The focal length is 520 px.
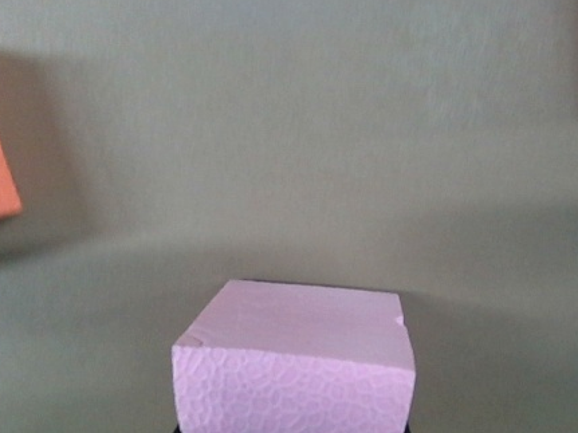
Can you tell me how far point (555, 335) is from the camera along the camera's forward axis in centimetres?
18.3

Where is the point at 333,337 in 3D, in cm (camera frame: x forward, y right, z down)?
(13.3, 1.2, 3.1)

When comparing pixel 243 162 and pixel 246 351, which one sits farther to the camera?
pixel 243 162

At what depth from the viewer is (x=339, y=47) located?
0.179 meters

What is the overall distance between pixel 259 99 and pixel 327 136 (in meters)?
0.026

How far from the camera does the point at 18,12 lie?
0.602ft

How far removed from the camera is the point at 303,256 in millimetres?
185

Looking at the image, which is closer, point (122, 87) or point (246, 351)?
point (246, 351)

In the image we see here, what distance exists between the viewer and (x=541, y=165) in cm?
17.8

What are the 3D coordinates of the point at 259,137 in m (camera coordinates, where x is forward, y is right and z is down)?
(0.183, -0.010, -0.027)

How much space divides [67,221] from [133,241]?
0.94 inches

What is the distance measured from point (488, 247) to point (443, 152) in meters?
0.038

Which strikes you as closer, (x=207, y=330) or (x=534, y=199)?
(x=207, y=330)

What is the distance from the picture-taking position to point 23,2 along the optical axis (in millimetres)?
183

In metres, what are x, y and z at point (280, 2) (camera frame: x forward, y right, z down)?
(0.179, -0.002, -0.071)

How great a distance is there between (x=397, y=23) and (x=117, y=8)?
0.093m

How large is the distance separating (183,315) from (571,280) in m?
0.142

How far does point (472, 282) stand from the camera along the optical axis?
0.600 feet

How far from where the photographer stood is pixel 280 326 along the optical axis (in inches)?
5.41

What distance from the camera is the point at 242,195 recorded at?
18.5 cm

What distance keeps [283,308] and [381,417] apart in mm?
46
